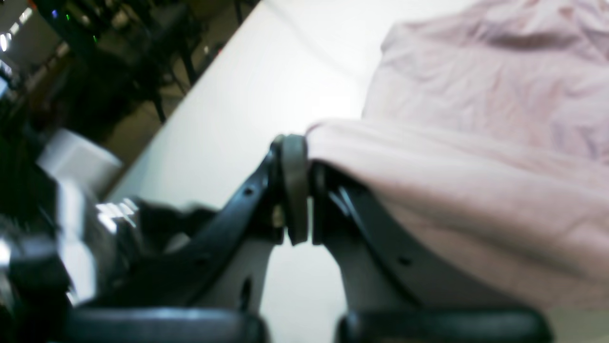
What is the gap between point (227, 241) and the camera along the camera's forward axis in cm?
6.4

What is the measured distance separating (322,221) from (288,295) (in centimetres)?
20.9

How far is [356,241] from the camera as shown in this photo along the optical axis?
0.07 metres

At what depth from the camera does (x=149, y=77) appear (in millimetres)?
669

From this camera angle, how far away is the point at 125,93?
65.4 centimetres

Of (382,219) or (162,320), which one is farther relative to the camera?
(382,219)

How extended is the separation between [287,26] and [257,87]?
187mm

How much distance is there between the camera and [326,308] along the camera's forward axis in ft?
0.82

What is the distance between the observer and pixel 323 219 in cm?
9.6

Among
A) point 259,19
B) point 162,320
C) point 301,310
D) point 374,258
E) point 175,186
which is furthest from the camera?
point 259,19

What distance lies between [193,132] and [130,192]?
0.542ft

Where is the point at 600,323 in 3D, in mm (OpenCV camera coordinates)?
(194, 100, 166)

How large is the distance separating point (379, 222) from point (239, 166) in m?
0.36

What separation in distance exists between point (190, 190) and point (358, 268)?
406 millimetres

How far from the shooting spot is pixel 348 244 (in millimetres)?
79

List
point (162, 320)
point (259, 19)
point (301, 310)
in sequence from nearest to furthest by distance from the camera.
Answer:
point (162, 320), point (301, 310), point (259, 19)

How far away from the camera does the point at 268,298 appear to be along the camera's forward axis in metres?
0.28

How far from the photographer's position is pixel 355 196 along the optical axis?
3.22 inches

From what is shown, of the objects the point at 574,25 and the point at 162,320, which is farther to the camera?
the point at 574,25

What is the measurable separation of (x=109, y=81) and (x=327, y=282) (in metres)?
0.73

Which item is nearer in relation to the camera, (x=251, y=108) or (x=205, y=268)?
(x=205, y=268)

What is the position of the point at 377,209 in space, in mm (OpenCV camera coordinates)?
(21, 11, 76)

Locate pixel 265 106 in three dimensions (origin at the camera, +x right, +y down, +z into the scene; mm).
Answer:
(-69, -113, 456)
